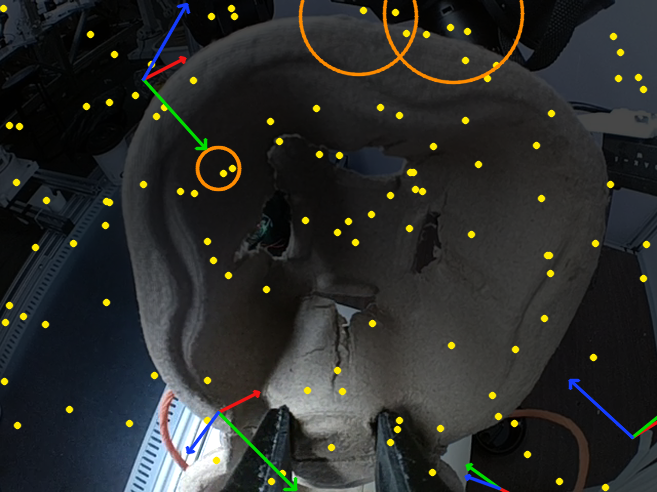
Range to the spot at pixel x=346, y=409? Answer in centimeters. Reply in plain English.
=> Maybe 9.0 cm.
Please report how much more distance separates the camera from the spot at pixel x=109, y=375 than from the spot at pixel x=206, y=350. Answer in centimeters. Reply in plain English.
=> Roughly 34.6 cm farther from the camera.
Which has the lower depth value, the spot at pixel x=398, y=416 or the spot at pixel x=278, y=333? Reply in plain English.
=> Going with the spot at pixel x=398, y=416.
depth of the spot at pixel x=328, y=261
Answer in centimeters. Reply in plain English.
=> About 11.4 cm.
